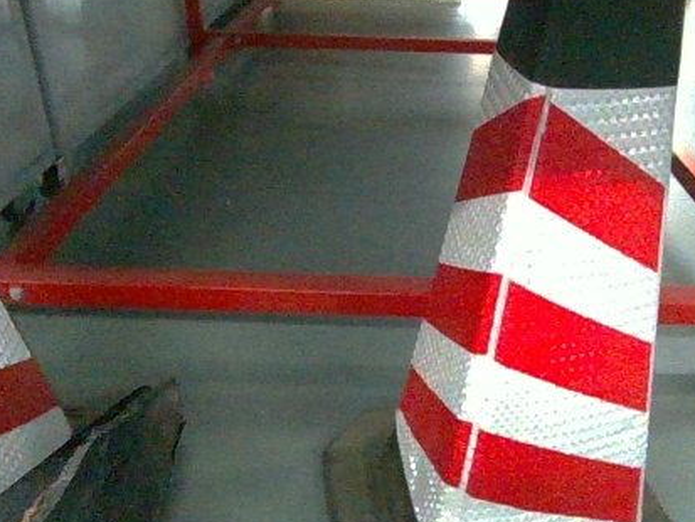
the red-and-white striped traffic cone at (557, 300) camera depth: 0.490 m
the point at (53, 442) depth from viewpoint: 0.647 m
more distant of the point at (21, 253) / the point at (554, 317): the point at (21, 253)
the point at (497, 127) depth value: 0.487 m
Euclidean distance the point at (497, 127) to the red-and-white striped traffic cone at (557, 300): 0.135 m
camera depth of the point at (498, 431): 0.535 m
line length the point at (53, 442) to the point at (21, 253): 0.403 m
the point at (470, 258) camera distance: 0.533 m
